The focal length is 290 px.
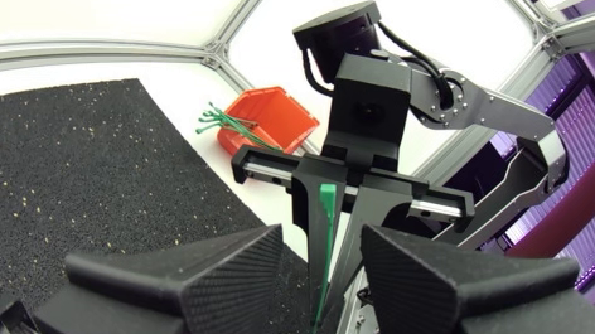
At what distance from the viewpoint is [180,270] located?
44 millimetres

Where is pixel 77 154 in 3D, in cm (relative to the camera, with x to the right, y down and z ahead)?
(-29.9, -1.3, 30.3)

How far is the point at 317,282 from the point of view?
12.6 centimetres

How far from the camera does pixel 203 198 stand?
16.81 inches

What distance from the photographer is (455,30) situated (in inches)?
24.04

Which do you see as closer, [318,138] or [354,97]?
[354,97]

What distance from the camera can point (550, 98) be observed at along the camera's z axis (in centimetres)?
178.8

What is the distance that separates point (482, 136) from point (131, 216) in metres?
0.773

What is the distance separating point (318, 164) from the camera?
172mm

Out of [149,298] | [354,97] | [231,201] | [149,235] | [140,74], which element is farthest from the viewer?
[140,74]

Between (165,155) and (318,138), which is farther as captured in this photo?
(318,138)

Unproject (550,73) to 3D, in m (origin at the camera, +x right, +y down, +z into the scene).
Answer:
(2.277, -0.828, 1.730)

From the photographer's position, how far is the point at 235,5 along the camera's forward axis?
755 millimetres

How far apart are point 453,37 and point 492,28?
123 mm

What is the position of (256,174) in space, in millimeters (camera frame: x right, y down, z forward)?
(-28, 5, 191)

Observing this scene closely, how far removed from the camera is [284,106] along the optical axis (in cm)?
70.8

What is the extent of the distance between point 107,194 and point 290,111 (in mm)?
492

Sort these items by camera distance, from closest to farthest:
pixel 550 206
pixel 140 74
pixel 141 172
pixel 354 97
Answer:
pixel 354 97, pixel 141 172, pixel 140 74, pixel 550 206

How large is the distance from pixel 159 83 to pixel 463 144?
0.763m

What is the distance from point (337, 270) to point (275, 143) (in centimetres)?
62.7

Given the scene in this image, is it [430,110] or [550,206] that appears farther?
[550,206]

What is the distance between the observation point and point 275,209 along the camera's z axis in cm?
55.2

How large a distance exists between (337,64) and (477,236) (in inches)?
11.73
